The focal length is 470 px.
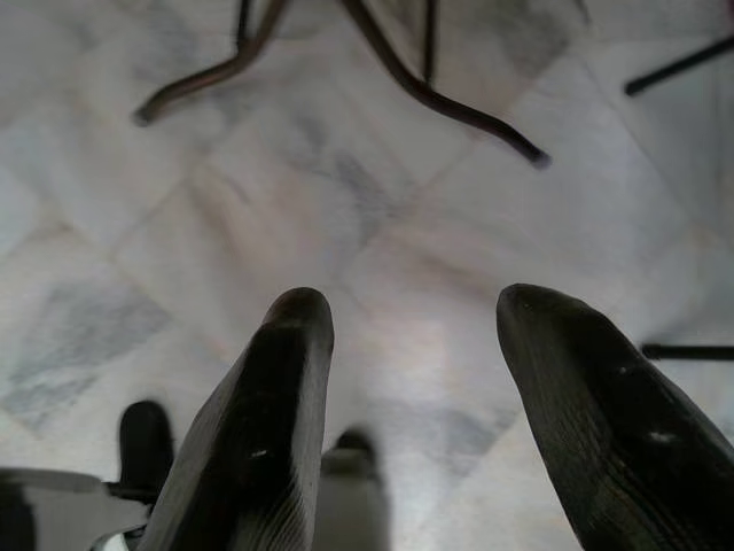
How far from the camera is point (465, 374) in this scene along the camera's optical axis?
2.165ft

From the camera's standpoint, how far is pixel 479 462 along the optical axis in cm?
64.0

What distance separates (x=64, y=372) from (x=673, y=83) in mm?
1132

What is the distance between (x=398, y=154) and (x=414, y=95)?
152 millimetres

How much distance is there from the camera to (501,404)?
0.65m

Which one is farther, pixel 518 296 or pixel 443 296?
pixel 443 296

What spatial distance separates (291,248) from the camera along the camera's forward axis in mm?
691

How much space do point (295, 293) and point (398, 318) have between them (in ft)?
1.92

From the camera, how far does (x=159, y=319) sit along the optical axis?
67.0cm

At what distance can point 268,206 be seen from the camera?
70.5 cm

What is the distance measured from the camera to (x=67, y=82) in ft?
2.77

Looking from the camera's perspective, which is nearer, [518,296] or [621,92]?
[518,296]

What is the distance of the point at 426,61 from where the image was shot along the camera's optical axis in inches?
24.59

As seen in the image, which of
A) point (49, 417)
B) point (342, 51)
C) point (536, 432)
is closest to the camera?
point (536, 432)

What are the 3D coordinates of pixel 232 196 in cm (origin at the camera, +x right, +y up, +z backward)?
(-20.3, 11.5, -71.0)

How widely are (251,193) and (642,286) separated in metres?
0.62

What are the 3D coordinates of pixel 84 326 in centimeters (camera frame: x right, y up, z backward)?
(-40.6, -7.8, -66.9)

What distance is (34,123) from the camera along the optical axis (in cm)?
82.3

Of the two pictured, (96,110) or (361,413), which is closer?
(361,413)

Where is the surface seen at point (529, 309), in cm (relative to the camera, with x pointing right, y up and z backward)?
(3.0, -0.7, -8.6)

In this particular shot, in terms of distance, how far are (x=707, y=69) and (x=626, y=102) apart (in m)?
0.18

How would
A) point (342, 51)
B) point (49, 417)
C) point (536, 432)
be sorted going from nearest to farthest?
point (536, 432) → point (49, 417) → point (342, 51)

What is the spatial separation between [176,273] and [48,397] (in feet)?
0.80
